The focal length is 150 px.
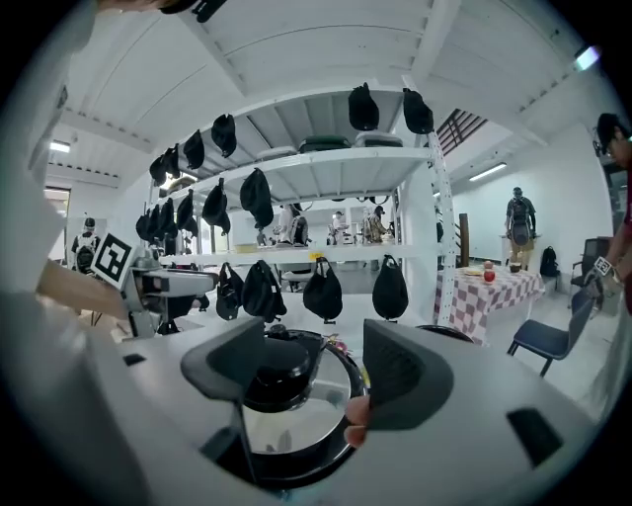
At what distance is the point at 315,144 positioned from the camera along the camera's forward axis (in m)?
0.745

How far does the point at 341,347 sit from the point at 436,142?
0.912 m

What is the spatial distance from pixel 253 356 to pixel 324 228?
5.471 metres

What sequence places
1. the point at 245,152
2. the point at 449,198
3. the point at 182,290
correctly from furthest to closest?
the point at 245,152
the point at 449,198
the point at 182,290

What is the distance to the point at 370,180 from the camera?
2.789 feet

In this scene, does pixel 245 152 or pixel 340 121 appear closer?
pixel 340 121

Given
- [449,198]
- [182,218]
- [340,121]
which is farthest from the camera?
[340,121]

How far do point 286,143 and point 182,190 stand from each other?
83.8 centimetres

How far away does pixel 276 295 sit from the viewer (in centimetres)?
59.2

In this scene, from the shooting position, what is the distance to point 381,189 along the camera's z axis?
1048 mm

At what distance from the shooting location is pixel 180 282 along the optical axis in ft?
0.520

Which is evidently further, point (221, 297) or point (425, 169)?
point (425, 169)

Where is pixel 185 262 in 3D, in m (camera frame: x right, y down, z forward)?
(-0.758, 0.083, 0.716)

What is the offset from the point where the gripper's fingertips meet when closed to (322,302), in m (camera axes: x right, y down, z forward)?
(0.038, 0.144, 0.413)

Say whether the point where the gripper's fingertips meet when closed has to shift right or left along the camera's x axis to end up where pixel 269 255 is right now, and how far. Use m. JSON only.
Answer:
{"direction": "left", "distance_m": 0.186}

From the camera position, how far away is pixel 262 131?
85.8cm

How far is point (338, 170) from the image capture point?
693 mm

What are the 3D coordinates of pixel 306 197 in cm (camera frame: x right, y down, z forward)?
(-6.0, -42.0, 118.3)

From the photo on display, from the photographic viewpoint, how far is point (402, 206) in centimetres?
101.8

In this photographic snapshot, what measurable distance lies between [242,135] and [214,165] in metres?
0.582

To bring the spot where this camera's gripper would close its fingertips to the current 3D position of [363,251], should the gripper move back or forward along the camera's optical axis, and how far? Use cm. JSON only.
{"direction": "forward", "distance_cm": 45.8}

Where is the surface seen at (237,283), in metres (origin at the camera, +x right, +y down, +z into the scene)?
(-0.366, 0.167, 0.660)

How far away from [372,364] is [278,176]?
31.62 inches

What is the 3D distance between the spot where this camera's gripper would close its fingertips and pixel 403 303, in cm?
52.4

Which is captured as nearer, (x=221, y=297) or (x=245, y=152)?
(x=221, y=297)

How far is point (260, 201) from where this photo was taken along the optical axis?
1.822 feet

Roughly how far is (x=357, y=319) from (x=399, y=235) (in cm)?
73.4
